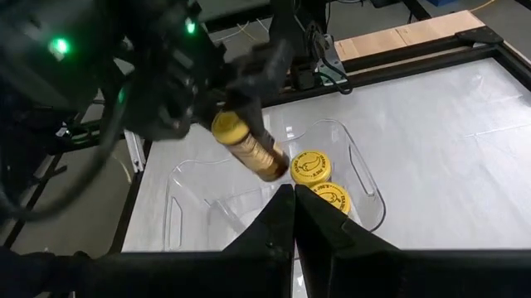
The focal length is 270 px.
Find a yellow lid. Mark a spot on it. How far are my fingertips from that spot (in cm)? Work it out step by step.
Where the fingertips would meet: pixel (295, 195), depth ≈ 10.9 cm
Yellow lid: pixel (330, 191), depth ≈ 29.4 cm
Forward = object depth - fingertip depth = 29.4 - 10.9 = 18.5 cm
Right of the fingertips ≈ 5.6 cm
Down from the fingertips ≈ 2.8 cm
Total distance = √(forward² + right² + down²) = √(18.5² + 5.6² + 2.8²) = 19.5 cm
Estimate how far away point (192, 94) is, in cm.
20.7
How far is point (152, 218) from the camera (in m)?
0.47
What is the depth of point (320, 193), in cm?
29.6
